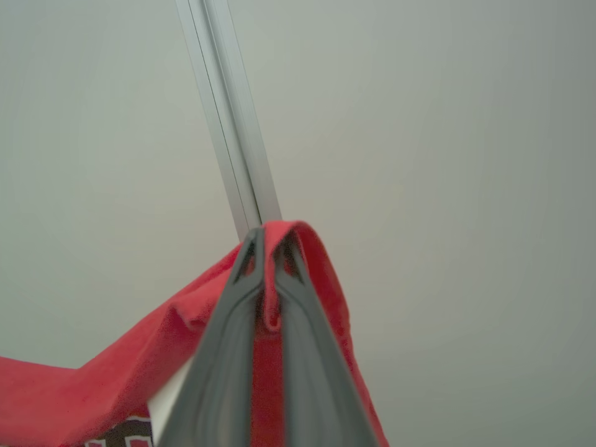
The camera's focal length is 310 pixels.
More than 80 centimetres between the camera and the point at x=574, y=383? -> No.
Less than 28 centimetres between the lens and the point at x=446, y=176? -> No.
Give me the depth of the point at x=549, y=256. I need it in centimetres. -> 40.3 centimetres.
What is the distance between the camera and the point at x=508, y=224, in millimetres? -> I'd estimate 403 millimetres.
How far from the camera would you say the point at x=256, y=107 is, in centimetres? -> 42.8 centimetres or so.
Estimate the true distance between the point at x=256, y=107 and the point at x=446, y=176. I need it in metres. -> 0.272 metres or so.
